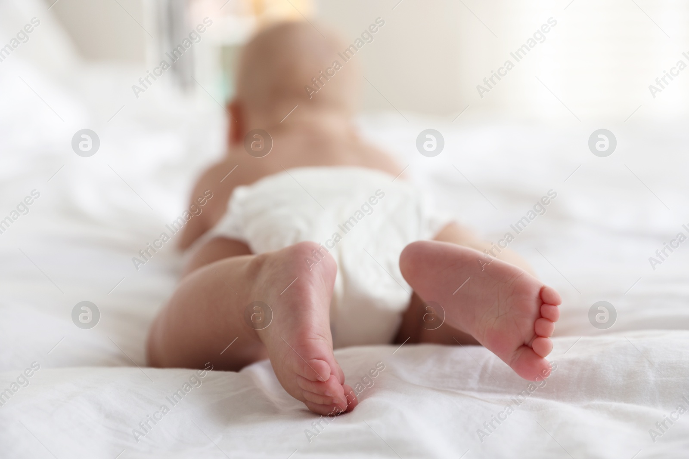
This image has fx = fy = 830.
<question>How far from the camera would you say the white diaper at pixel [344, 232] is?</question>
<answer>60.6 cm</answer>
